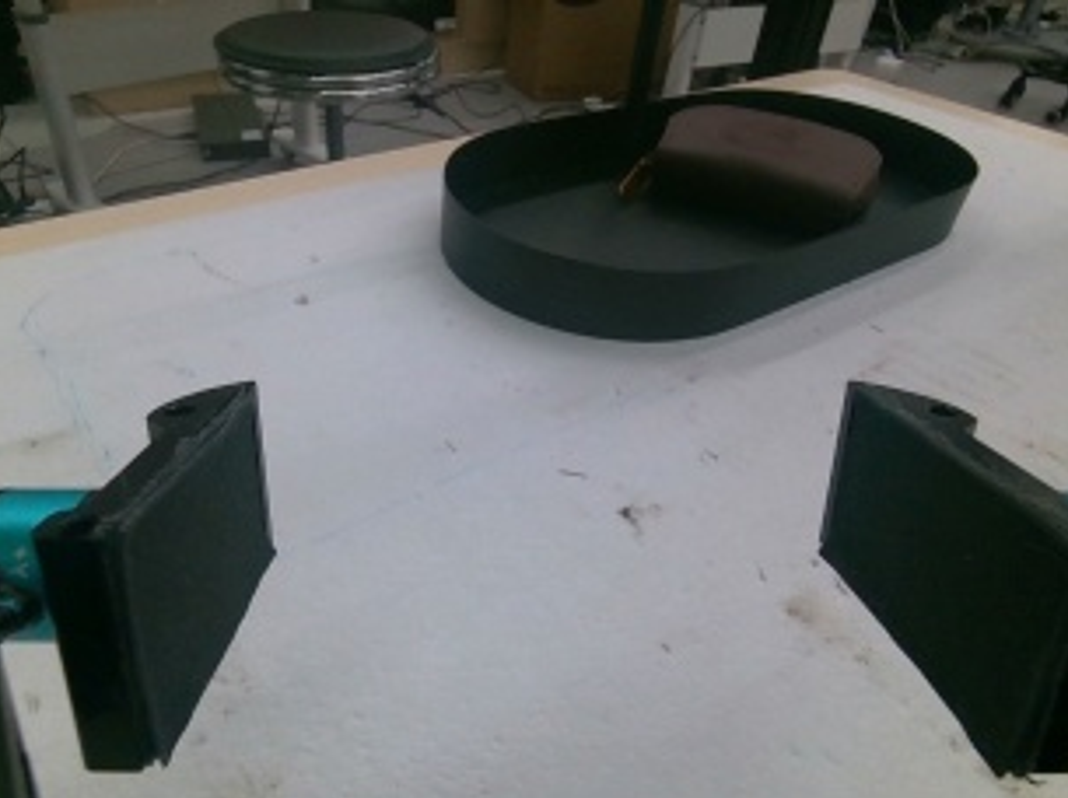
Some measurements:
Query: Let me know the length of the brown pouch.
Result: 10.7 cm
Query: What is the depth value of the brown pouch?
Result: 36.9 cm
